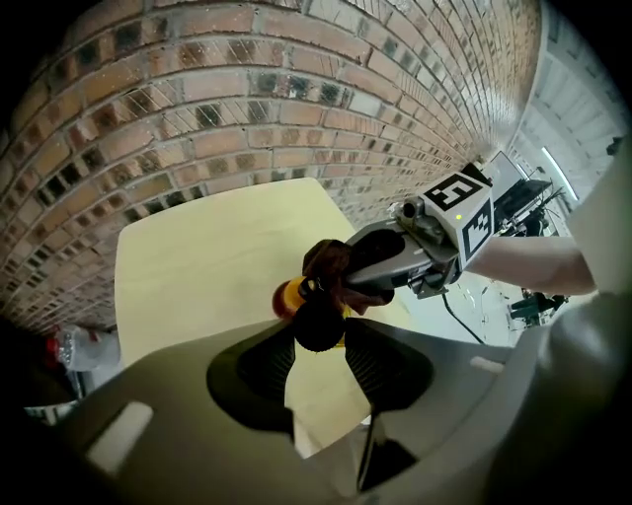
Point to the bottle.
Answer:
(314, 317)

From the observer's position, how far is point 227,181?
0.338 meters

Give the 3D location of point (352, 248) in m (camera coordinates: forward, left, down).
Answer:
(0.164, -0.039, 0.001)

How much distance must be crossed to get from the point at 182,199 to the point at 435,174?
5.328 feet

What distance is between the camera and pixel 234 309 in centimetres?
23.5

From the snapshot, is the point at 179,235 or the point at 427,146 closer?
the point at 179,235

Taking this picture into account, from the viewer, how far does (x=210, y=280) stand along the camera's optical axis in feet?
0.803

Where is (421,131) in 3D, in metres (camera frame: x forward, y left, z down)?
(0.482, -0.464, -0.518)

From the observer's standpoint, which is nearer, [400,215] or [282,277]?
[400,215]

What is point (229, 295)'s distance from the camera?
24.4cm

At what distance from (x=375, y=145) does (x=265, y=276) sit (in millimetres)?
578

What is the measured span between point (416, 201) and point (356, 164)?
0.466m

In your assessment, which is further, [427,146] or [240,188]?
[427,146]

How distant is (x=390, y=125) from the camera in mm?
406

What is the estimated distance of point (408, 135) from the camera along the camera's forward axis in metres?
0.481

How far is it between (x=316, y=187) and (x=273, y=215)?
18.1 cm

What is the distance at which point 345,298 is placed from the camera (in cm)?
15.6

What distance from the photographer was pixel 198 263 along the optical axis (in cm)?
25.1
